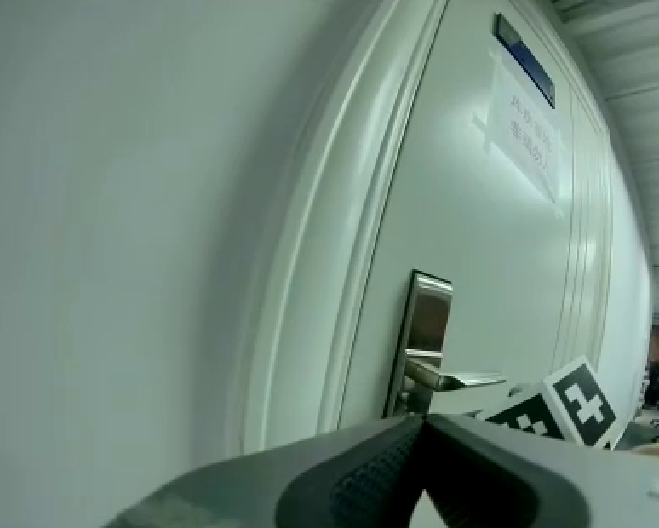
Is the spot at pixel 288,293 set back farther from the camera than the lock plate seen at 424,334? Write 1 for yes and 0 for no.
0

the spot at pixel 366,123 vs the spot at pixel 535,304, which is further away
the spot at pixel 535,304

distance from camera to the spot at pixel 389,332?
about 0.298 meters

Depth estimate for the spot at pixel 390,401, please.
about 0.289 meters

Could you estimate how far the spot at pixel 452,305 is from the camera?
about 0.332 meters

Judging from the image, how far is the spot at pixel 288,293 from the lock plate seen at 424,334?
about 0.181 meters

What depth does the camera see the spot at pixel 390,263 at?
about 0.299 meters

